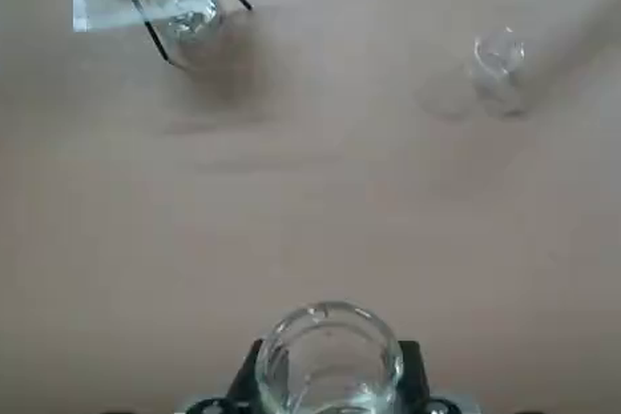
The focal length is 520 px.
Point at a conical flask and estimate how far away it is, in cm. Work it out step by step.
Position in the image: (329, 388)
Endpoints: (259, 401), (400, 401)
Apparent size = 400 - 259 = 141 px
Physical size: about 3.3 cm
Distance from the camera = focal length * physical size / apparent size = 520 * 3.3 / 141 = 12.2 cm
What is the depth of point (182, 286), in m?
0.559
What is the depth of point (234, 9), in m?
0.589
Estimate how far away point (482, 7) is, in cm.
58.3
